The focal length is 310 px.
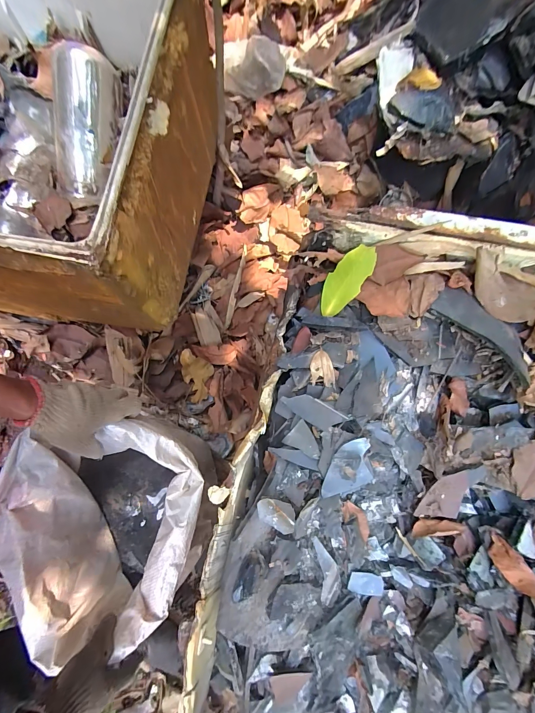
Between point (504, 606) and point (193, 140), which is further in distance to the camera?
point (193, 140)

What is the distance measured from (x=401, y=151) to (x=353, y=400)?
566 mm

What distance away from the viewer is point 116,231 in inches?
14.94

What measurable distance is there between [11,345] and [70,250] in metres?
0.56

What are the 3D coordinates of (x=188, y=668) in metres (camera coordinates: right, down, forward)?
(-0.092, 0.361, 0.321)

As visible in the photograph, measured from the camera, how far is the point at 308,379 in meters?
0.49

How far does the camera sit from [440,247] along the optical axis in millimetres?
478

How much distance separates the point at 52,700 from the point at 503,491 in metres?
0.66

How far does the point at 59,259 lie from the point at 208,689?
60.4 centimetres

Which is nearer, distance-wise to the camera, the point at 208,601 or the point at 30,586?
the point at 208,601

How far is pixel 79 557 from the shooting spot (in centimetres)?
51.7

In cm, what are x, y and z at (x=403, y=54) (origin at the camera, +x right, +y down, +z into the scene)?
(27.9, -61.9, 71.2)

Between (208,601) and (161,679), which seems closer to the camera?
(208,601)

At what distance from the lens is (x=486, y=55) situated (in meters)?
0.67

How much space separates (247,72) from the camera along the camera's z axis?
0.86 metres

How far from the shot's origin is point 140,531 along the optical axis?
1.903ft

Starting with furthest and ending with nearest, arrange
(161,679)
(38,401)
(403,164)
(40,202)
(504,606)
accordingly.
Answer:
(403,164) > (161,679) > (40,202) > (504,606) > (38,401)

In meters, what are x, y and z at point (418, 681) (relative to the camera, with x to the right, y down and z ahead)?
(0.204, 0.447, 0.392)

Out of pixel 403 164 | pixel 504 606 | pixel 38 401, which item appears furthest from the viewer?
pixel 403 164

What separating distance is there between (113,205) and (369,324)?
1.245 ft

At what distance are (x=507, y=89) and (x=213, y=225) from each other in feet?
2.12

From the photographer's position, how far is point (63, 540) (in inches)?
19.01

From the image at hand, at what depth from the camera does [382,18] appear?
2.718 feet
